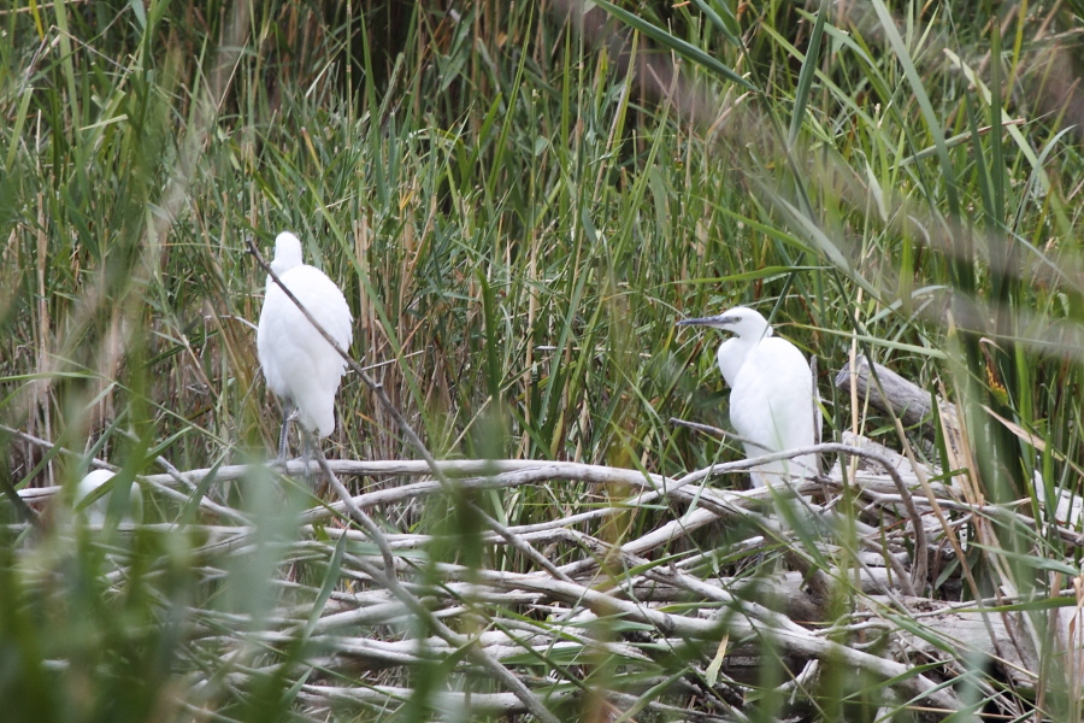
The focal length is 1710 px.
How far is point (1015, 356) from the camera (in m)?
1.98
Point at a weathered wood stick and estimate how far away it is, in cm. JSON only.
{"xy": [889, 394], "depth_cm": 235.7}
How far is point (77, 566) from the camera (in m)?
1.29
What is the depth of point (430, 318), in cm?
265.6
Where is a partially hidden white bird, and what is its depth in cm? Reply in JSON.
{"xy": [302, 342], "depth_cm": 260.0}
